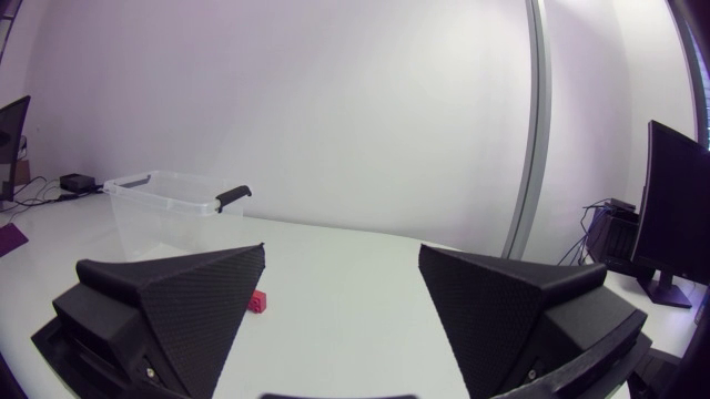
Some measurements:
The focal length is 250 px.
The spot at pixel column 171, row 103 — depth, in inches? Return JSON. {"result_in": 28.5}
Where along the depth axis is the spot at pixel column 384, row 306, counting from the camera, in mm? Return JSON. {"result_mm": 422}
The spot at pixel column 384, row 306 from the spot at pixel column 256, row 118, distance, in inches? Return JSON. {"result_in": 25.6}
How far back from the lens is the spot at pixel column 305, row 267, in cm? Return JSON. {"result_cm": 53.4}
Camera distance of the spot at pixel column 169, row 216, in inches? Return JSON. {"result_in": 12.6}
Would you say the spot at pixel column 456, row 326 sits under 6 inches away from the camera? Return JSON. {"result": true}
